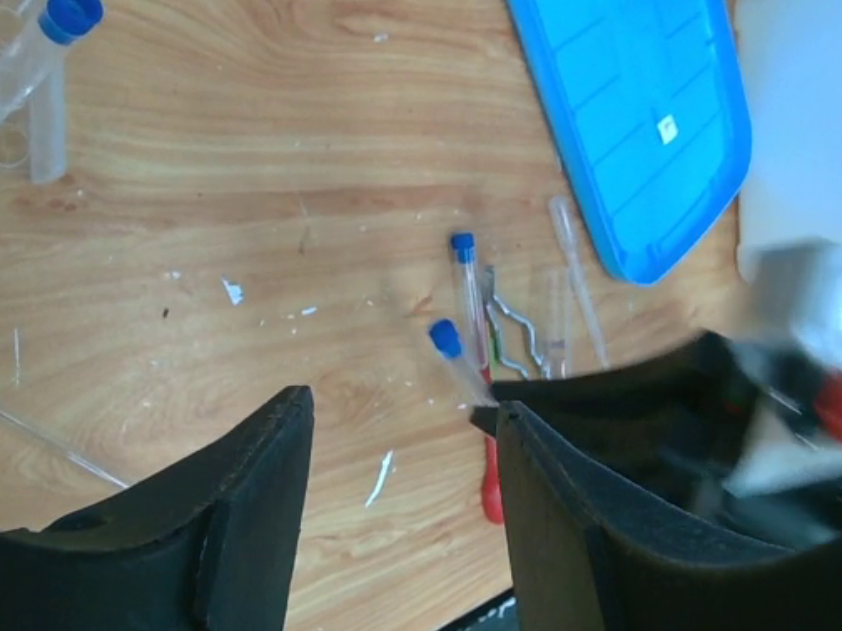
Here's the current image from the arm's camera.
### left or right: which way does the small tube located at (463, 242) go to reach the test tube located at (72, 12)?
Left.

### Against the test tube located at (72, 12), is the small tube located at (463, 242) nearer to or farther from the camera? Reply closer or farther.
Farther.

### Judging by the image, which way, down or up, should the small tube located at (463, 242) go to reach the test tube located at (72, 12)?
Up.

